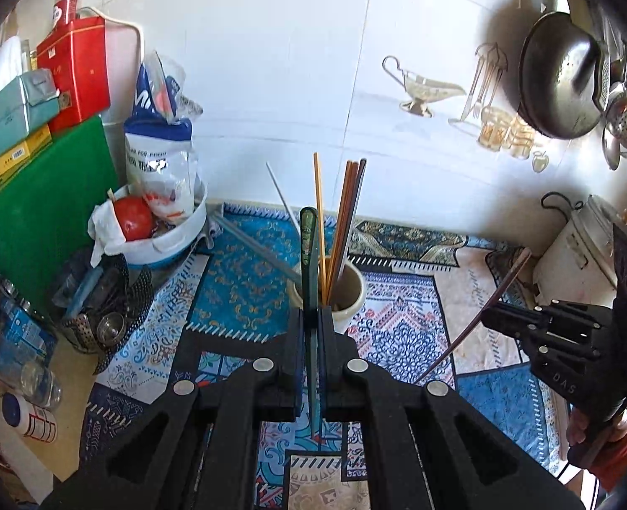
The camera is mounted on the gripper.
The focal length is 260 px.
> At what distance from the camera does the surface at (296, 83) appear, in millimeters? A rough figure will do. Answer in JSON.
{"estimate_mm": 302}
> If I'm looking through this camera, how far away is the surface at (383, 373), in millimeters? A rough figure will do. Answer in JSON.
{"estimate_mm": 75}
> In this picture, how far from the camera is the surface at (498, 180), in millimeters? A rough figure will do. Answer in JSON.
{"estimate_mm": 372}
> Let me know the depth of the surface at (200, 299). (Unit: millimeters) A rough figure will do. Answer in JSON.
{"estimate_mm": 360}
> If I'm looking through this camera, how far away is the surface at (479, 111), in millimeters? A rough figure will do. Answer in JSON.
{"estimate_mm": 293}
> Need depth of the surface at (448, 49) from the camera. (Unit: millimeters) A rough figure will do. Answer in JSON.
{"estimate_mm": 233}
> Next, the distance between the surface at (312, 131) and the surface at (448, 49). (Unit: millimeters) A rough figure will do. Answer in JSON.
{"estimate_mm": 246}
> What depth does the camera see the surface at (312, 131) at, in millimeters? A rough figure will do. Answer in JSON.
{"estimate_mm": 357}
